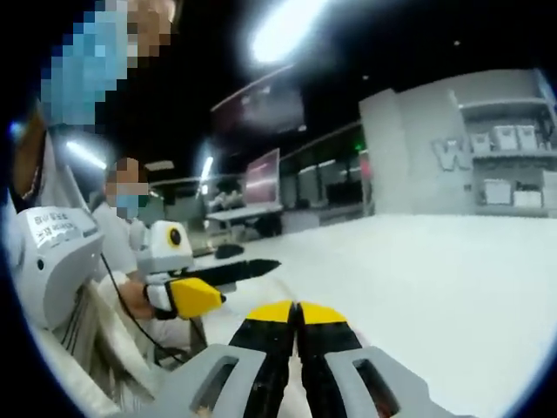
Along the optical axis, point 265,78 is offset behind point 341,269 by 35.1 cm.
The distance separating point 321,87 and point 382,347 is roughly 349.3 cm.
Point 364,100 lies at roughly 274.2 cm from the camera.
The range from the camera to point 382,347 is 13.0 cm.
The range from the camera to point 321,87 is 264.6 cm.
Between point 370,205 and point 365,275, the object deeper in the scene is point 370,205.
